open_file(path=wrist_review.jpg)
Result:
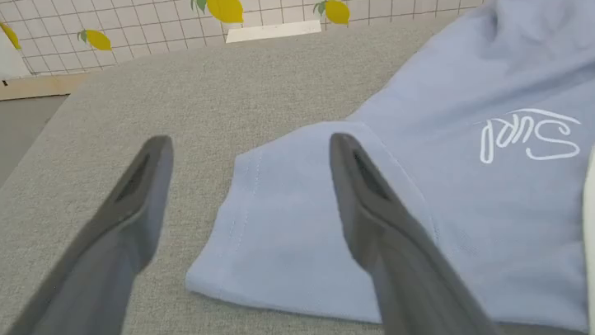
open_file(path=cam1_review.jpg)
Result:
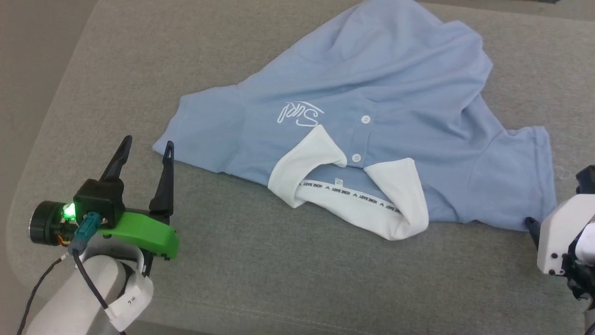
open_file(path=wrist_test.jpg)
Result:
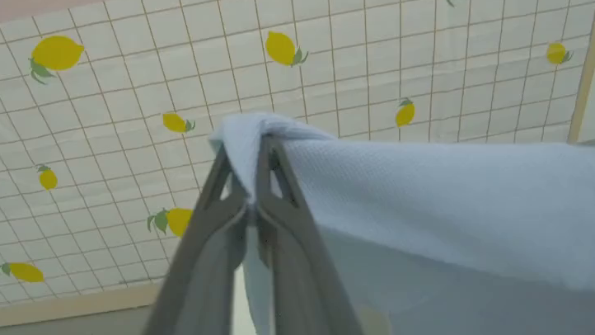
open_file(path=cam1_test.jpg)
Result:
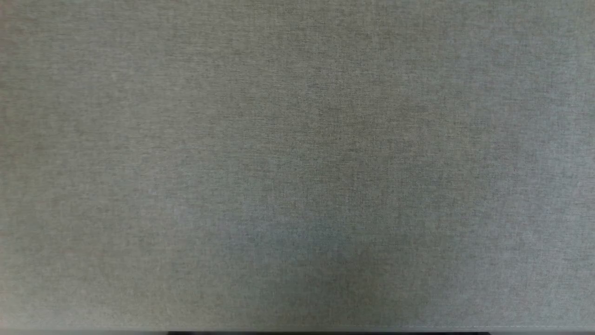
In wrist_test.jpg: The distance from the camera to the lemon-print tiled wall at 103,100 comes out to 55.3 cm.
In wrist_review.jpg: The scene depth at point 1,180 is 82.3 cm.
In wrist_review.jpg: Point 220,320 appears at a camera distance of 21.0 cm.
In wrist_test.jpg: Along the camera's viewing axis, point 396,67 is 61.3 cm out.
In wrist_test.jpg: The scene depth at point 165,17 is 50.1 cm.
